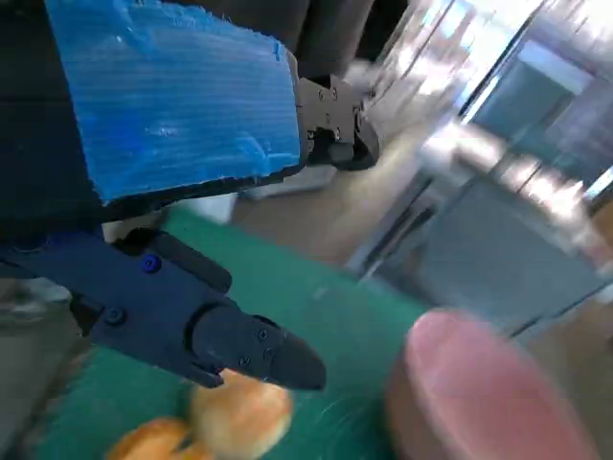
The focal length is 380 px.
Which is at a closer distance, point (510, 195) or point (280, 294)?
point (280, 294)

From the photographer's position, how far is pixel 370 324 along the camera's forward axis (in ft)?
1.563

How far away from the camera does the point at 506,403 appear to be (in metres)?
0.393

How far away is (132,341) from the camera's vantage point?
79mm

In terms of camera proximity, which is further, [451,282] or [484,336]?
[451,282]

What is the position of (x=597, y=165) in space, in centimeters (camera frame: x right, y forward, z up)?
(87.6, 111.7, 20.1)

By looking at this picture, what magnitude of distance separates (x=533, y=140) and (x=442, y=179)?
301 millimetres

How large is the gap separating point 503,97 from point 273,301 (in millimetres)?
967

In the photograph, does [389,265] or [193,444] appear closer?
[193,444]

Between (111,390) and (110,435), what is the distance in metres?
0.031

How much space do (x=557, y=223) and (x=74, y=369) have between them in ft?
3.888

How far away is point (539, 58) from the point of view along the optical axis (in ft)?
3.212

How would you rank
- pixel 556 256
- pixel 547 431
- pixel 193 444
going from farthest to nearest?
pixel 556 256 → pixel 547 431 → pixel 193 444

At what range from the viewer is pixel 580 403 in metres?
1.826

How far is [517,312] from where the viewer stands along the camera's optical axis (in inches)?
45.31

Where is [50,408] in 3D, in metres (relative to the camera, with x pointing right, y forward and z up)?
(-0.166, 0.242, -0.115)

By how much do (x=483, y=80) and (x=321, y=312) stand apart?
0.886 m

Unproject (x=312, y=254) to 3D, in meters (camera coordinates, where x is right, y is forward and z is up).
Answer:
(0.031, 1.636, -0.096)

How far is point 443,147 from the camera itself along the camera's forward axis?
47.31 inches

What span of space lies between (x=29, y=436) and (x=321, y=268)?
0.356 meters

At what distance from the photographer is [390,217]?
129.5 cm

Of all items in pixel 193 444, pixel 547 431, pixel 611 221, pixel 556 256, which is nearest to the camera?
pixel 193 444

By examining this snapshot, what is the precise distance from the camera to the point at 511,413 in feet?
1.266
